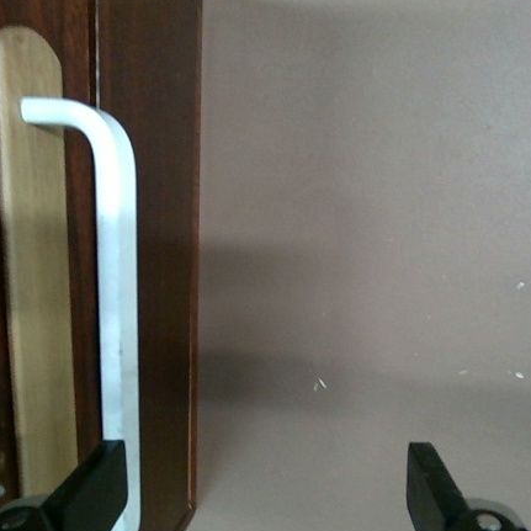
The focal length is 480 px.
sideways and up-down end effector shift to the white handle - Left 45 millimeters, up 104 millimeters.
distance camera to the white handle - 144 millimeters.
